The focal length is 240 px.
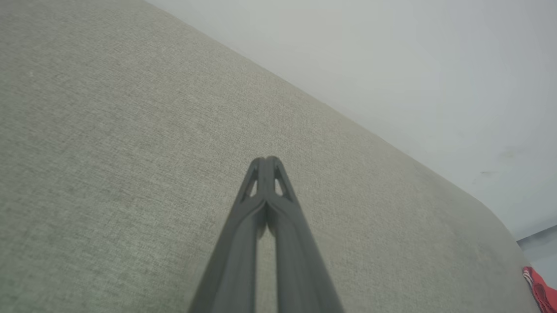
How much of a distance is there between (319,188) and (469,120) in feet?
2.022

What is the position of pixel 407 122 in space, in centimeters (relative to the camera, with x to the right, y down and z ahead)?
(35.3, -9.5, 66.1)

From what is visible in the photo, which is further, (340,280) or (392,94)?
(392,94)

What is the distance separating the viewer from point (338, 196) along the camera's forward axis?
274 mm

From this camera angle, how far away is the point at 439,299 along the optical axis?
0.258 metres

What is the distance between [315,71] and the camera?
58.8 cm

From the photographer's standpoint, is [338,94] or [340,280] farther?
[338,94]

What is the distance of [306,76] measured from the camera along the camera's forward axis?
1.966ft

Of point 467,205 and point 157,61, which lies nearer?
point 157,61

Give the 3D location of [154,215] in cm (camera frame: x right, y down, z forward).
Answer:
(-8.3, 3.9, 16.2)

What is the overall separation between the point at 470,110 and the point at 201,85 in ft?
2.255

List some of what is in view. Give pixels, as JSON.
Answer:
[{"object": "garment", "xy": [549, 307]}]

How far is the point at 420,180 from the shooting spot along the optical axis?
43.4cm

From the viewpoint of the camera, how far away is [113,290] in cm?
13.0

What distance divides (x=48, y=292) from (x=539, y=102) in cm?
93.6

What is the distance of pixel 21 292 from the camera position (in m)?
0.111

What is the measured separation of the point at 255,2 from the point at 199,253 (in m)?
0.517

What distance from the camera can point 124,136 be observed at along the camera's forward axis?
0.185 m
